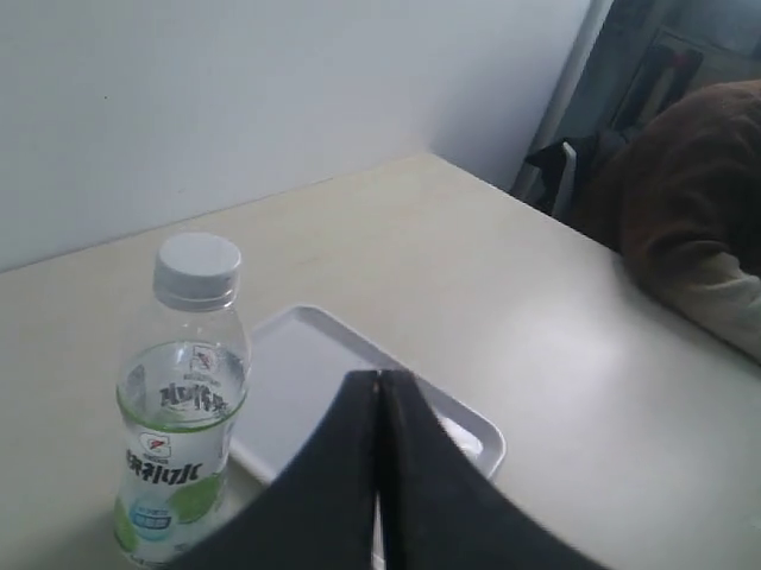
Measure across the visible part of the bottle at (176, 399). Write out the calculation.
Physical size ≈ 6.6 cm
Edge pixels: (116, 394), (243, 405)
Apparent size = √((243 - 116)² + (405 - 394)²) = 127 px
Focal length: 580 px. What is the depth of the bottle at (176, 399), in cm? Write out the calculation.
Distance from the camera = focal length × physical size / apparent size = 580 × 6.6 / 127 = 30.1 cm
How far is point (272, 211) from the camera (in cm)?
78.3
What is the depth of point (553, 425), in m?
0.575
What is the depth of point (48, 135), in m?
0.528
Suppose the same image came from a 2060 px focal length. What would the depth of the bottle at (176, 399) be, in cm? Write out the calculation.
Distance from the camera = focal length × physical size / apparent size = 2060 × 6.6 / 127 = 107.1 cm
